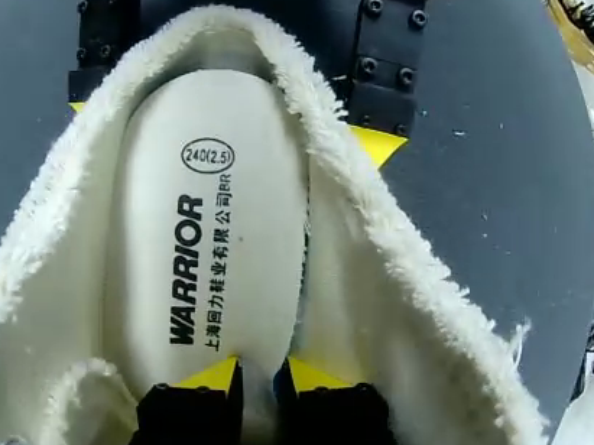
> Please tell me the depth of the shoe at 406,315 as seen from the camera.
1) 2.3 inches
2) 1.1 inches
1
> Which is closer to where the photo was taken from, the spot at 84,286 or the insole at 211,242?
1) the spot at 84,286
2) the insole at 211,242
1
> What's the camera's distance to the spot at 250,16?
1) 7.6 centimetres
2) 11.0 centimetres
1
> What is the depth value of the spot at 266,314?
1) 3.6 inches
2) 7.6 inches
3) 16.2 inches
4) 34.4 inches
1
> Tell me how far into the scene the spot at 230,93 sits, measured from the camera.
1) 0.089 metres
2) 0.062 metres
1
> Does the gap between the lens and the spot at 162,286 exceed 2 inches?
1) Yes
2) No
1
